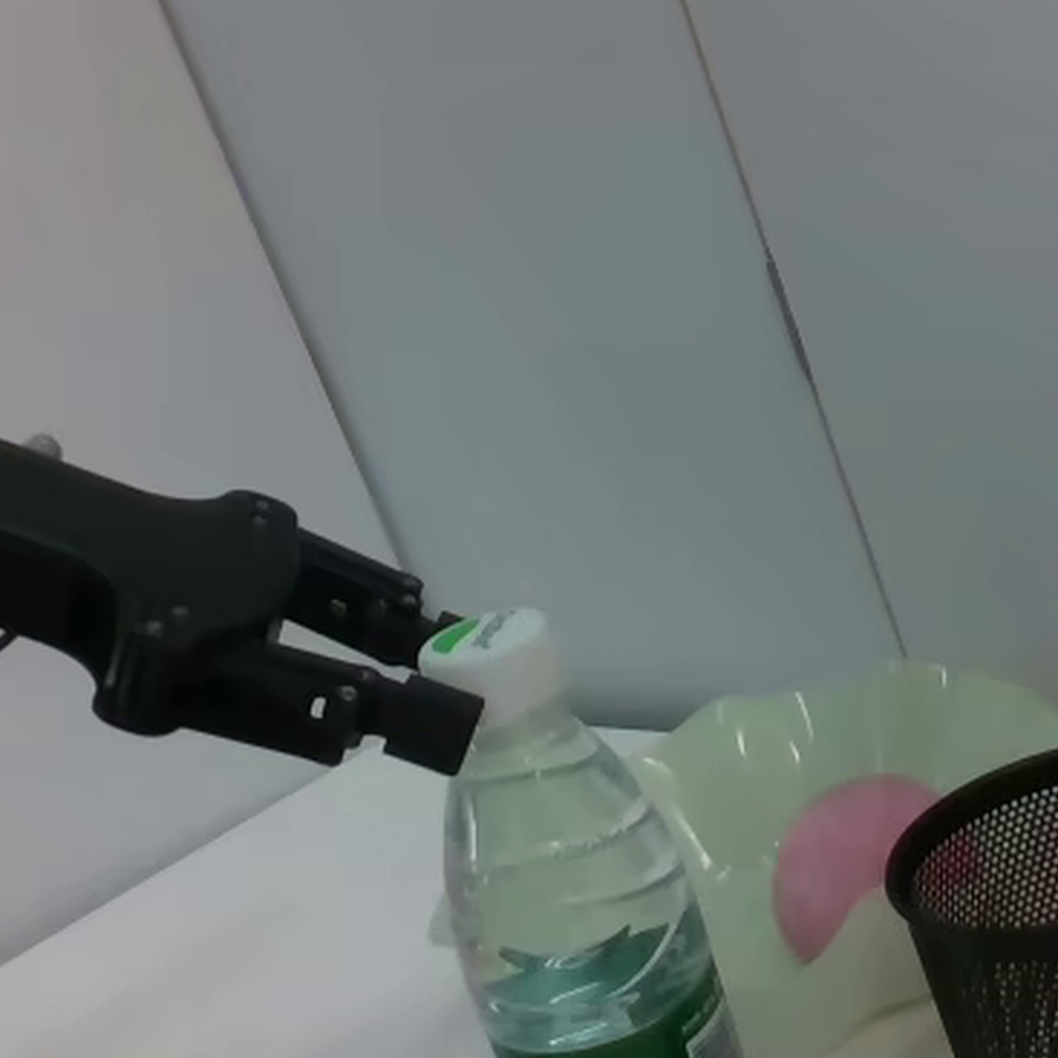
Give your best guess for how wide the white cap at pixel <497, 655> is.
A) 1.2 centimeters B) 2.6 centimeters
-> B) 2.6 centimeters
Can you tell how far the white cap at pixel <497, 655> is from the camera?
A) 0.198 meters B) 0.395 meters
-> B) 0.395 meters
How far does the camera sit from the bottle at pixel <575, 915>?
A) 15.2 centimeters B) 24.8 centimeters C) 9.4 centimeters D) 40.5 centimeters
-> D) 40.5 centimeters
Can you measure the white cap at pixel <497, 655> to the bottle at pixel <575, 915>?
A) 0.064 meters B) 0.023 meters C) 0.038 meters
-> A) 0.064 meters
